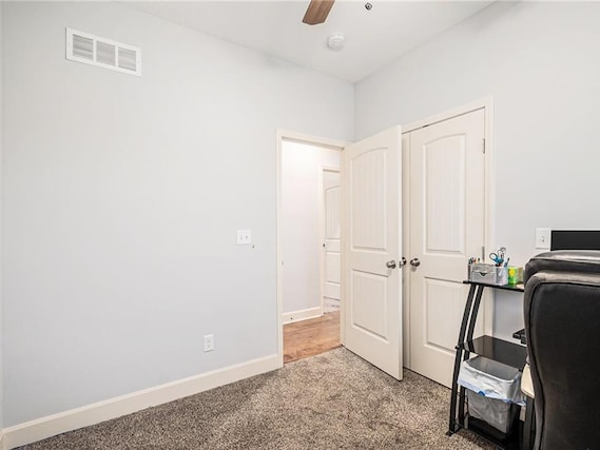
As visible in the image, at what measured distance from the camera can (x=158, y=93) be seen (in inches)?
86.8

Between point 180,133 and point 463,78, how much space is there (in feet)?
6.95

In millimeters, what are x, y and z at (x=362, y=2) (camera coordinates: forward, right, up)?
(2004, 419, 1485)

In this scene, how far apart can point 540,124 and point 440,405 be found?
191 centimetres

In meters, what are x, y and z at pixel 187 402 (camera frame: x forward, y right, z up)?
(2.18, -0.80, -1.26)

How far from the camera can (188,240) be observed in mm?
2308

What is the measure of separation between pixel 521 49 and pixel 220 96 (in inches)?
83.0

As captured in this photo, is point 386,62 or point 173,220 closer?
point 173,220

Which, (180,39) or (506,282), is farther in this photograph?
(180,39)

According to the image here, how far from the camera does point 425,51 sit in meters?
2.43

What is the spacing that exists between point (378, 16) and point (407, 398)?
2.72 metres

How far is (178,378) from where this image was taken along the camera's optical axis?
88.9 inches

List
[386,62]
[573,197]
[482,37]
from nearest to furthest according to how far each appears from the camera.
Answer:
[573,197] < [482,37] < [386,62]

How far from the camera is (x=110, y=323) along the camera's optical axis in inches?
80.1

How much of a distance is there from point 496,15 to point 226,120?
6.73ft

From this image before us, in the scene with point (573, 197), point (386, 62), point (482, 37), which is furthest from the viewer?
point (386, 62)

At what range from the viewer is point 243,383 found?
7.95ft

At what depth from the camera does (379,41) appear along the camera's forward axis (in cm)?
243

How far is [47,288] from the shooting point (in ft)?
6.14

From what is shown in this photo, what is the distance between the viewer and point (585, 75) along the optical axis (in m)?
1.58

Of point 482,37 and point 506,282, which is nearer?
point 506,282

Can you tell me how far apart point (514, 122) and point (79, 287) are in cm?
294

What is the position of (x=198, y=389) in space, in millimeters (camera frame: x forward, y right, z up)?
(2311, -758, -1239)
